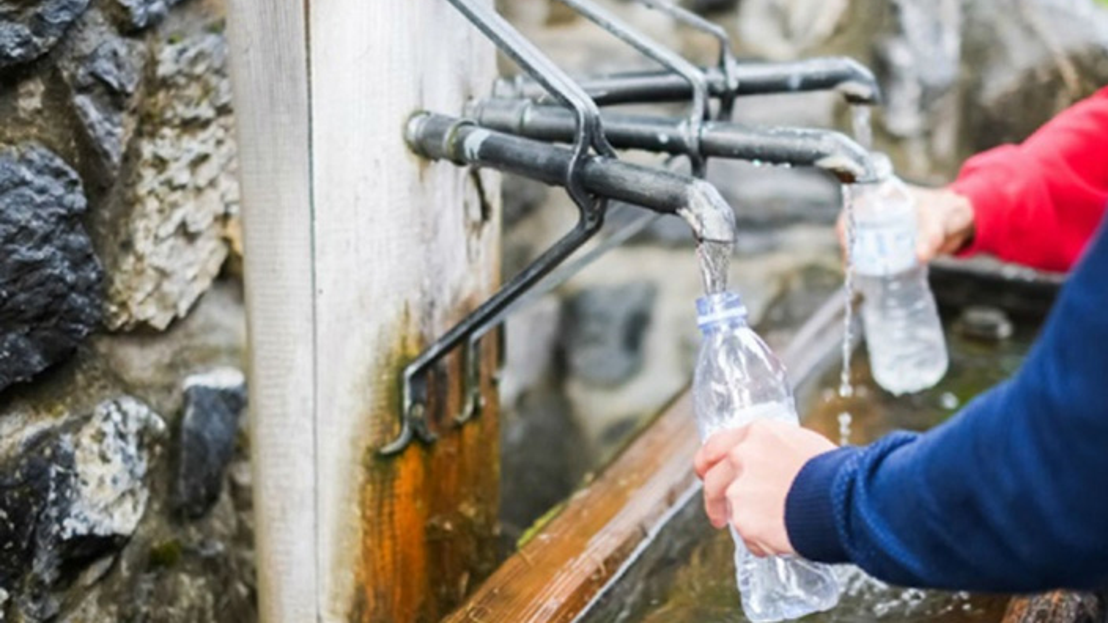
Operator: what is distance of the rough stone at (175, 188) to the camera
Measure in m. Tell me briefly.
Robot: It's 1.68m away.
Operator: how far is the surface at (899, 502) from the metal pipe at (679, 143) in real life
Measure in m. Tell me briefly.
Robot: That's roughly 0.42m.
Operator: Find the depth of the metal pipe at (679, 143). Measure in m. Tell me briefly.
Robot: Somewhere near 1.55m.
